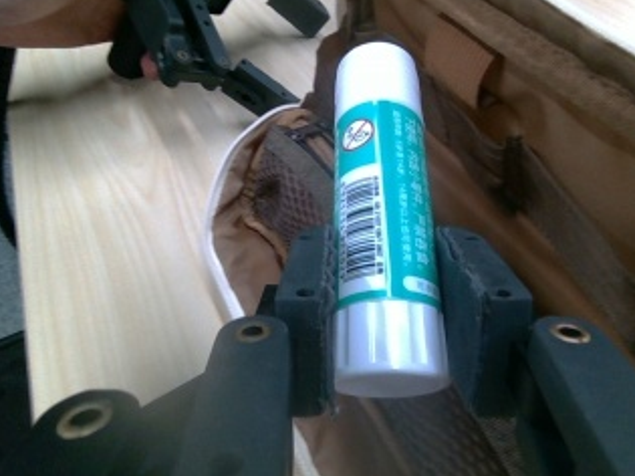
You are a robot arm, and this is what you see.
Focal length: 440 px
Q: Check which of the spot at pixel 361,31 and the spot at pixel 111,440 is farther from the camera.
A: spot at pixel 361,31
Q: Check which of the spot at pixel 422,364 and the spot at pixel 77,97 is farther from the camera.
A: spot at pixel 77,97
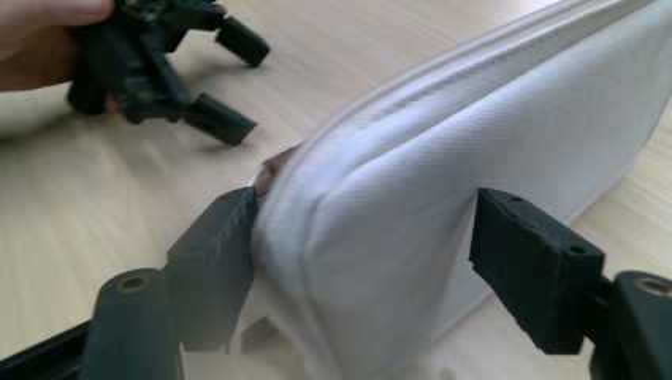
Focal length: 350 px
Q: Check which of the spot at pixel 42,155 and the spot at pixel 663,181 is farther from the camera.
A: spot at pixel 42,155
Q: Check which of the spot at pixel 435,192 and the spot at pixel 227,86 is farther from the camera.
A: spot at pixel 227,86
